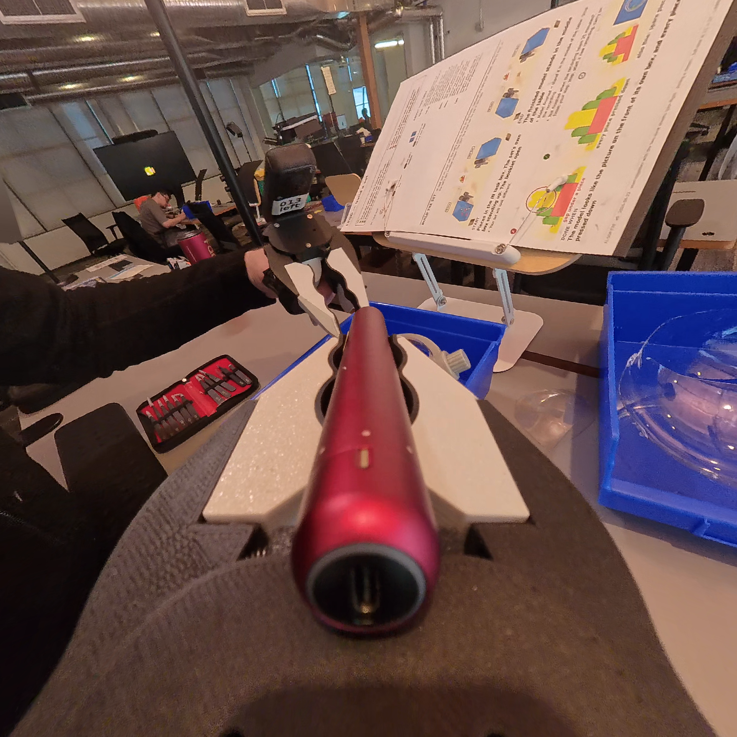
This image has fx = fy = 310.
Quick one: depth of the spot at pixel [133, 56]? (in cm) Roughly 445 cm
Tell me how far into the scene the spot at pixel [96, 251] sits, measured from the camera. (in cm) Roughly 473 cm
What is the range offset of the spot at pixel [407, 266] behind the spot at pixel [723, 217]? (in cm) Roughly 171 cm
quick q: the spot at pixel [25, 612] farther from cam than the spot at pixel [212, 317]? No
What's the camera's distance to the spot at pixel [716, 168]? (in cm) Roughly 286 cm
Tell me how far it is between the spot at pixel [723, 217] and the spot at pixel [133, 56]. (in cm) Roughly 697 cm
